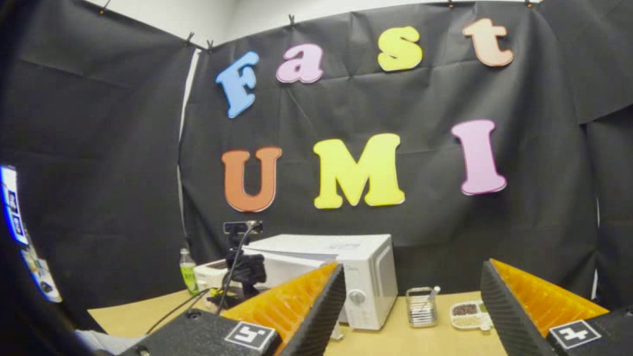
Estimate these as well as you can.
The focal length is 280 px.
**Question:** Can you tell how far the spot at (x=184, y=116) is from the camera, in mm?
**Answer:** 1352 millimeters from the camera.

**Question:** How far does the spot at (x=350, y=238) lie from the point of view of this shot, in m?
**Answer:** Depth: 0.849 meters.

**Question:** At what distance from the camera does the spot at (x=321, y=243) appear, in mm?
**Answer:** The depth is 807 millimeters.

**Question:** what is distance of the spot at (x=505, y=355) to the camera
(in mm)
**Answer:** Depth: 347 millimeters.

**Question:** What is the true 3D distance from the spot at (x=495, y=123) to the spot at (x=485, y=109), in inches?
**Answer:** 2.9 inches

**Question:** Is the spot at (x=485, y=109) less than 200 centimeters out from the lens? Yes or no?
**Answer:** Yes.

